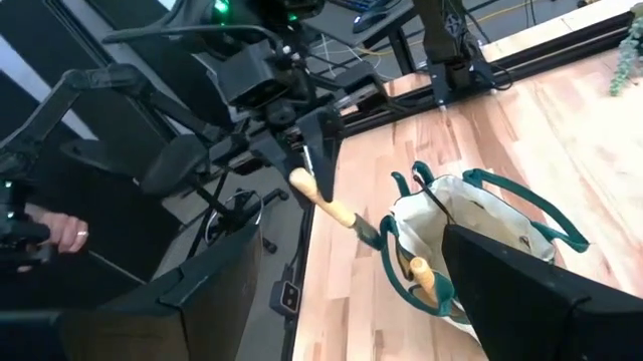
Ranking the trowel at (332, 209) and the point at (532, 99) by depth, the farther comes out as the point at (532, 99).
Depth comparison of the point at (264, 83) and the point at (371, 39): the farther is the point at (371, 39).
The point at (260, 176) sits 247.2 centimetres from the camera.
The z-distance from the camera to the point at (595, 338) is 5.5 centimetres.
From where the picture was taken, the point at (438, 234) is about 44.8 centimetres away.
